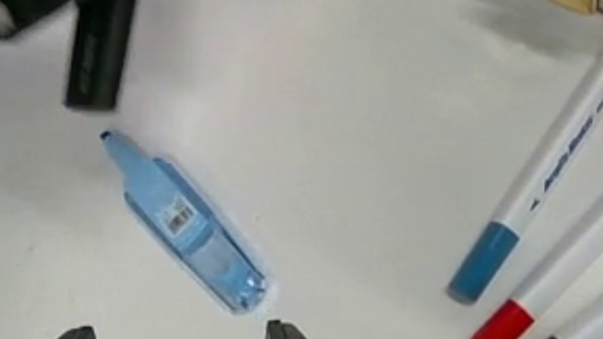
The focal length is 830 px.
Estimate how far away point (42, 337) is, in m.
0.40
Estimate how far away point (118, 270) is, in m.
0.39
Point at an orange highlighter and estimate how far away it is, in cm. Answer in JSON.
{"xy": [112, 3], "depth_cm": 30.0}
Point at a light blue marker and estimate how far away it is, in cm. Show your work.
Location: (189, 224)
Edges: (160, 238), (204, 199)
Size in pixels = √((204 − 160)² + (238 − 199)²) = 59 px
Physical size ≈ 2.6 cm
Distance = focal length × physical size / size in pixels = 830 × 2.6 / 59 = 36.6 cm
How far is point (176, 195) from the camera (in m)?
0.37
